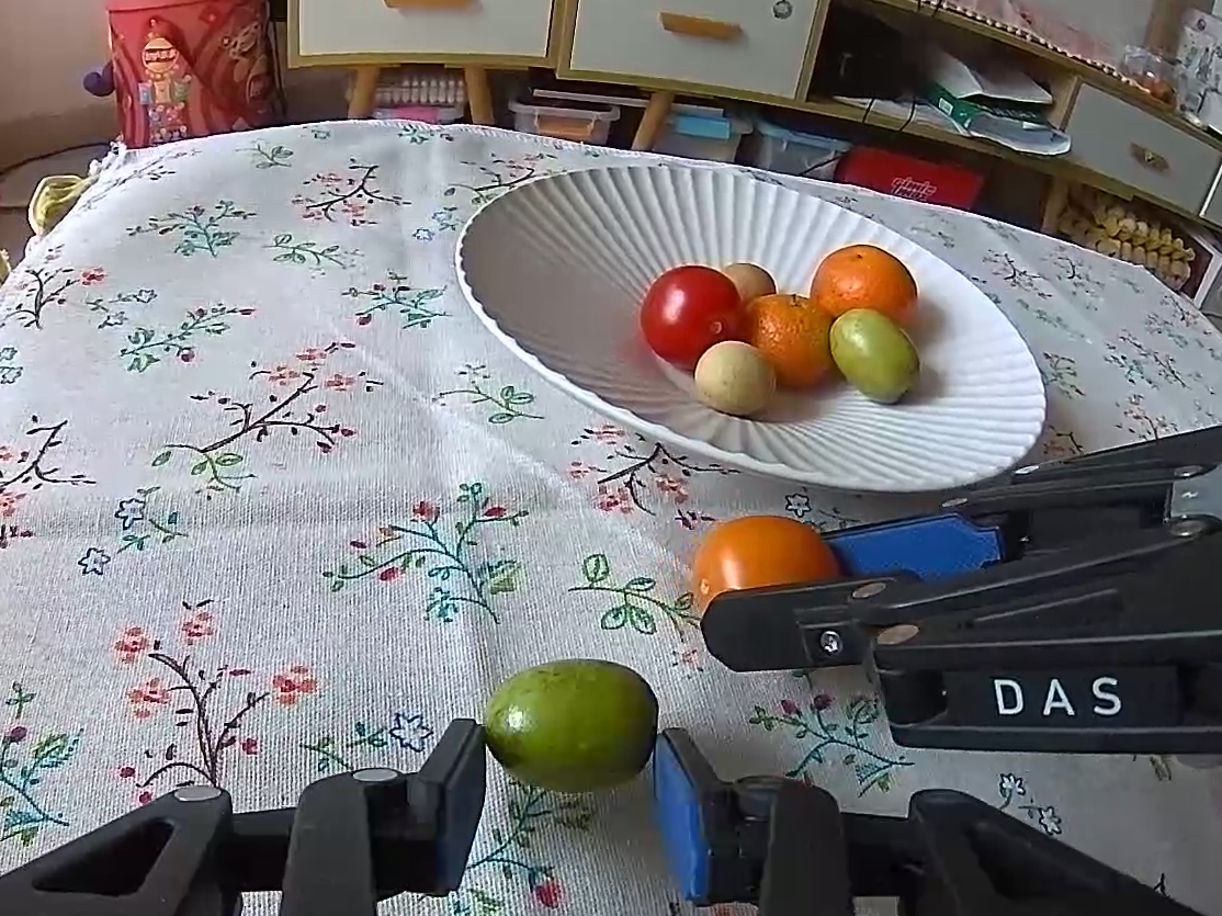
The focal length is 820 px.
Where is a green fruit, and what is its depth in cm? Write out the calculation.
Position in the image: (572, 723)
Endpoints: (570, 659), (570, 793)
Size in the image = 793 - 659 = 134 px
Actual size ~ 2.5 cm
Distance = focal length * actual size / size in the image = 820 * 2.5 / 134 = 15.3 cm
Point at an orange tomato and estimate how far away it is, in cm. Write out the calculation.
Position in the image: (755, 555)
Endpoints: (692, 569), (823, 540)
Size in the image = sqrt((823 - 692)**2 + (569 - 540)**2) = 134 px
Actual size ~ 3.2 cm
Distance = focal length * actual size / size in the image = 820 * 3.2 / 134 = 19.6 cm
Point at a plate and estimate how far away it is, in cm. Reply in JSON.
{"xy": [592, 244], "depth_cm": 29.9}
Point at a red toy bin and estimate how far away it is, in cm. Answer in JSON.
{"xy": [196, 55], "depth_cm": 91.0}
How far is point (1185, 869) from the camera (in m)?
0.167
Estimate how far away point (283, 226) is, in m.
0.324
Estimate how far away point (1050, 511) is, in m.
0.164
